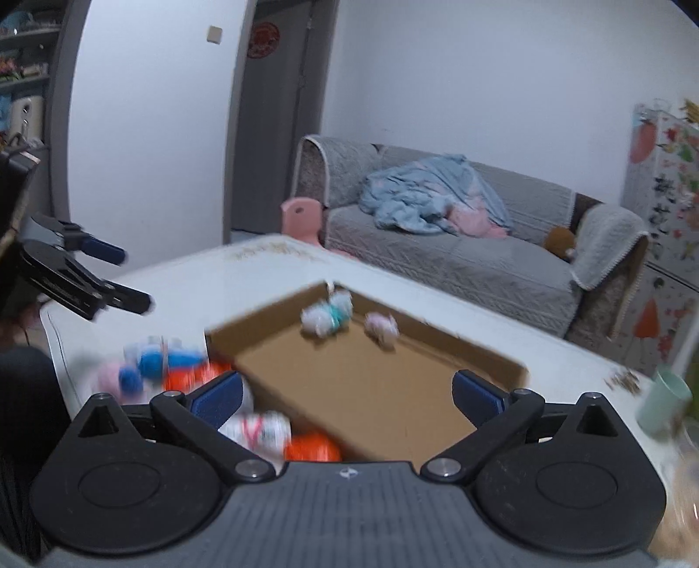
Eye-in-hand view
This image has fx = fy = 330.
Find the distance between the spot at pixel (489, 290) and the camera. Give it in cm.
approx. 120.3cm
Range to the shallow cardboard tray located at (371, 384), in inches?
approx. 14.9in
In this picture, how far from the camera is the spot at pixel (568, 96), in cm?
approx. 124.9cm
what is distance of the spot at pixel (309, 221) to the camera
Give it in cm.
approx. 144.2cm
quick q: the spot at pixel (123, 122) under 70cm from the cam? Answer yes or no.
no
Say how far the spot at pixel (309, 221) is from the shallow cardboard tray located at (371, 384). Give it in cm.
approx. 117.4cm
